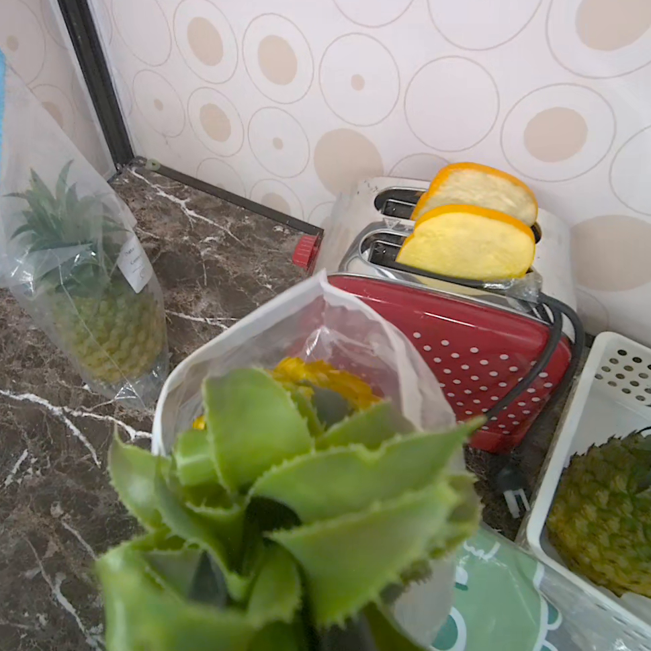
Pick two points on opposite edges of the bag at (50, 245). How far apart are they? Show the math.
Real size ≈ 13.0 cm
Edges: (0, 286), (115, 194)
Apparent size = √((115 - 0)² + (286 - 194)²) = 147 px
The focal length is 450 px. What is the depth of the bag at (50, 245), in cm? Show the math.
Depth = focal length · real size / apparent size = 450 · 13.0 / 147 = 39.8 cm
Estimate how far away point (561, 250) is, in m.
0.416
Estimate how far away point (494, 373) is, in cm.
39.5
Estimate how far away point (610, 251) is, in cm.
52.8
